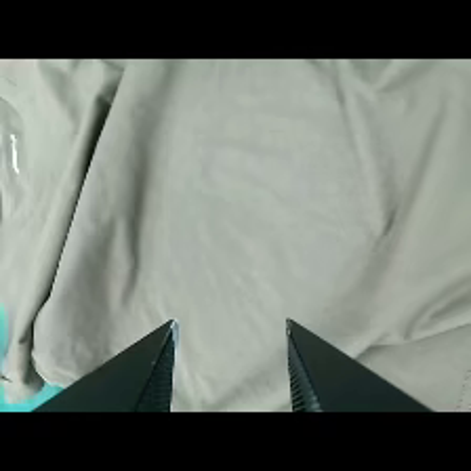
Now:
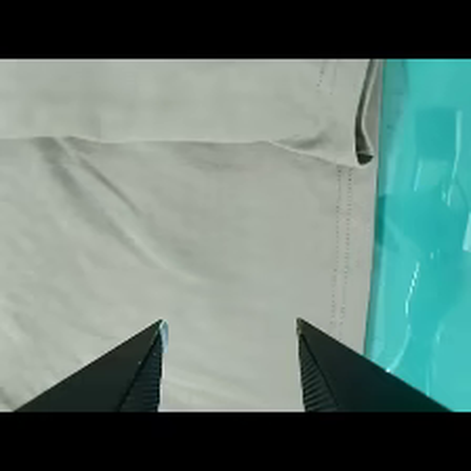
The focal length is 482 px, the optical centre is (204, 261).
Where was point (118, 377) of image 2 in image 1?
on the gripper
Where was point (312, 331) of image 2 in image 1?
on the gripper
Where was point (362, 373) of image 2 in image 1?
on the gripper
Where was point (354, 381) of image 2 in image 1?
on the gripper
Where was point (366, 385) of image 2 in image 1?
on the gripper
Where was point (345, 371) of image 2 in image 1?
on the gripper
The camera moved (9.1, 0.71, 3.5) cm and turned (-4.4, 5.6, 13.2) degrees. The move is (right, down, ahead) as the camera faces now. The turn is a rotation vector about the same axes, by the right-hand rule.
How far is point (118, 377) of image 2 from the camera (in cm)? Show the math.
Same point in image 1: it moves with the camera, so can't triangulate
Depth: about 12.2 cm
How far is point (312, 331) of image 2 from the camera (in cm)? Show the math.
Same point in image 1: it moves with the camera, so can't triangulate
Depth: about 15.4 cm
